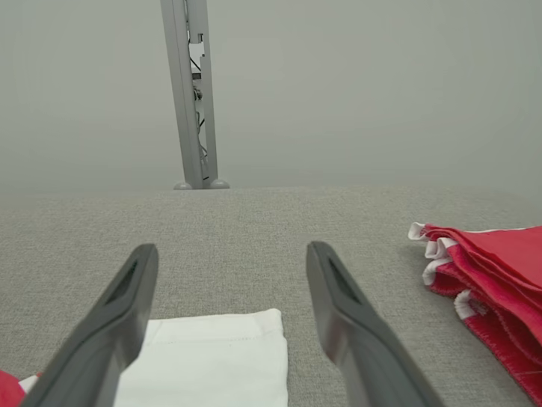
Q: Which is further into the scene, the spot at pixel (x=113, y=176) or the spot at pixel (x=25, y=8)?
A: the spot at pixel (x=113, y=176)
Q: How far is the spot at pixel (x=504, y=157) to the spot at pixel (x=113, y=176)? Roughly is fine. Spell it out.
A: seven hundred thirty-nine millimetres
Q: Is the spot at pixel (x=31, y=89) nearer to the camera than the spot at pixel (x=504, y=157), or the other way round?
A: the spot at pixel (x=31, y=89)
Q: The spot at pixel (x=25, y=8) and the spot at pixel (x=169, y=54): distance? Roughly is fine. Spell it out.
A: two hundred thirty-six millimetres
